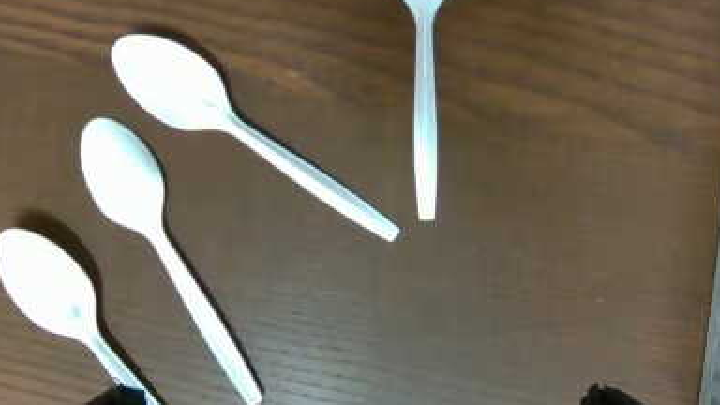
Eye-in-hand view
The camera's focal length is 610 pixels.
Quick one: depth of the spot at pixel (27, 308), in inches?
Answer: about 12.1 inches
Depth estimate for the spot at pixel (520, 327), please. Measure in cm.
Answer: about 31.0 centimetres
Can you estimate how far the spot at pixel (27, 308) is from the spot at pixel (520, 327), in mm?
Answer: about 251 millimetres
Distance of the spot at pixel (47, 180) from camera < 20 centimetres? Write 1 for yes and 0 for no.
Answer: 0
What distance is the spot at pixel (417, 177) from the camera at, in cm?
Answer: about 31.2 centimetres
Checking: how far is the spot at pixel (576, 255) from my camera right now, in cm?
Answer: about 30.9 centimetres
